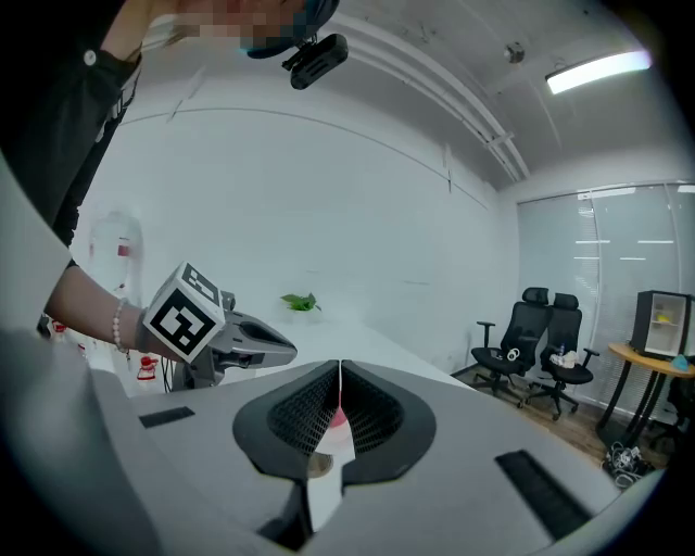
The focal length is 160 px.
Of pixel (345, 142) and pixel (432, 301), the camera is closer to pixel (345, 142).
Pixel (402, 168) appears at a camera distance of 113.3 cm.
The distance between the lens and pixel (323, 134) is 90.3 cm.
The distance from the camera to pixel (283, 256) is 89.4 cm.
Measured from the camera, the farther of pixel (321, 301) and pixel (467, 344) is pixel (467, 344).
The vector from pixel (432, 301) to pixel (345, 142) has a length of 142.4 cm.
